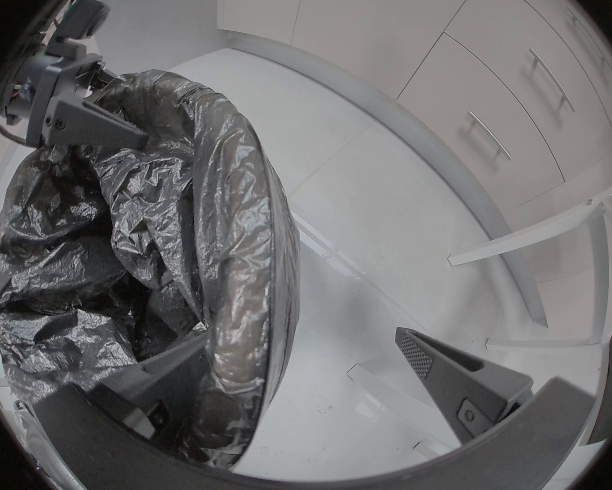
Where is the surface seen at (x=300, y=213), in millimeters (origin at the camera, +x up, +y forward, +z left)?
(61, 330, 11)

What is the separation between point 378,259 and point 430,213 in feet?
0.766

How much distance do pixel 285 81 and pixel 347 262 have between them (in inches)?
23.87

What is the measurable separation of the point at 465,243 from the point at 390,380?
1.454 ft

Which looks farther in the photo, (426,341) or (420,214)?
(420,214)

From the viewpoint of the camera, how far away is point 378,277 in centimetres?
32.8

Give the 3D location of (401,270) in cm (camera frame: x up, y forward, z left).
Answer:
(-5.4, 34.4, -20.3)

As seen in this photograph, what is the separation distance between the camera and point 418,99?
1.024 ft

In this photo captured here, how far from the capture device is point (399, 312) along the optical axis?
12.51 inches

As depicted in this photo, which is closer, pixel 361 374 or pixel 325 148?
pixel 361 374

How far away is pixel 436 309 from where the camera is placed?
33.8cm

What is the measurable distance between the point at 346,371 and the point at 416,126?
0.637 meters

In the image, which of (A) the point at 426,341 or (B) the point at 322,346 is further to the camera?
(B) the point at 322,346

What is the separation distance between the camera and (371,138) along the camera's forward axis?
44.0 cm

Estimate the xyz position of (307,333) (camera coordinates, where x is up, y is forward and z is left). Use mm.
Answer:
(-147, 275, -2)

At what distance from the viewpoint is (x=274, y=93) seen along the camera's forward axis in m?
0.419

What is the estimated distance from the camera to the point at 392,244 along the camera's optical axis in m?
0.355

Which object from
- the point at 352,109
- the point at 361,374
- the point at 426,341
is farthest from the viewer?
the point at 352,109

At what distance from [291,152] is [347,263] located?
0.887 feet

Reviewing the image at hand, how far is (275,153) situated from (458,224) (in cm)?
56.2

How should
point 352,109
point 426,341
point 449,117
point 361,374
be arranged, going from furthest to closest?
point 352,109, point 449,117, point 361,374, point 426,341

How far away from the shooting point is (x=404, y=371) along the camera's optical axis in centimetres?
28.5

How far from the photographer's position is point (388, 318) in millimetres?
310
